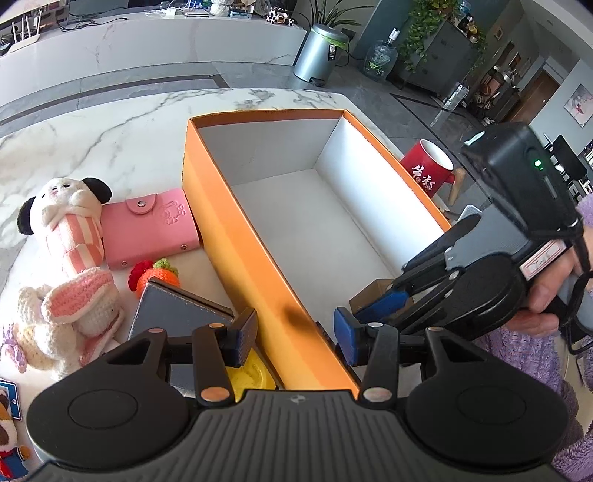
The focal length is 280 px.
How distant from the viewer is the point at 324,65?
59.20 inches

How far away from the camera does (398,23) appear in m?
1.865

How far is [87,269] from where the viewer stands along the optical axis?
0.616 feet

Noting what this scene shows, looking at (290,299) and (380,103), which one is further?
(380,103)

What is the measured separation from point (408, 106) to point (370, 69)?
49.4cm

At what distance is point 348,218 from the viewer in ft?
1.281

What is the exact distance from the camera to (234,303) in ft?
0.844

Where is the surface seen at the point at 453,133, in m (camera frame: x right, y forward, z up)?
(1.585, 2.310, 1.164)

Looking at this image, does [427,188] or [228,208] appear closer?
[228,208]

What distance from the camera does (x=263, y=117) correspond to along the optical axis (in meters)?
0.273

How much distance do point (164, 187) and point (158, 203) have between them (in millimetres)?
50

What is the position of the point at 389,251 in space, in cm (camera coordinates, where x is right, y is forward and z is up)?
(12.5, 36.0, -0.4)

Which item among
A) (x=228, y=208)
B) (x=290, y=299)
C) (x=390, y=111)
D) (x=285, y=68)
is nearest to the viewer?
(x=290, y=299)

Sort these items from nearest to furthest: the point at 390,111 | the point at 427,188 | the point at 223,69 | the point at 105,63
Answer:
1. the point at 427,188
2. the point at 105,63
3. the point at 223,69
4. the point at 390,111

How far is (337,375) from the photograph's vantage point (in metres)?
0.154

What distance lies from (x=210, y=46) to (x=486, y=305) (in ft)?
5.887

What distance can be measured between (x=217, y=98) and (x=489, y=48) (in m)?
4.030

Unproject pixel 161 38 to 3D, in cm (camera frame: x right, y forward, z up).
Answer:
(-74.7, 105.1, 114.8)

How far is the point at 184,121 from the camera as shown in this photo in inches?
15.33

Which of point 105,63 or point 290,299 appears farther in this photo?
point 105,63

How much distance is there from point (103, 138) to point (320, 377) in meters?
0.421

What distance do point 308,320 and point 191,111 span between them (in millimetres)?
417

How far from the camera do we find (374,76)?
217.2cm
